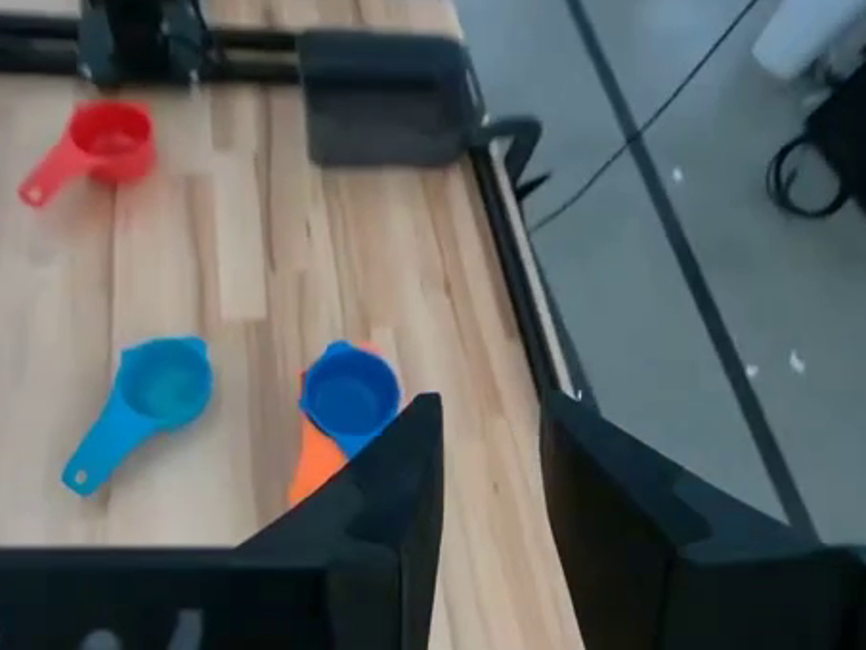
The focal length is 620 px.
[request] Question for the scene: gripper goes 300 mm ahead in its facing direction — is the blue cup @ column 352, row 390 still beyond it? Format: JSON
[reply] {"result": true}
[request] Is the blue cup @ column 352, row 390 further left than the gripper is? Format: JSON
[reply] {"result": true}
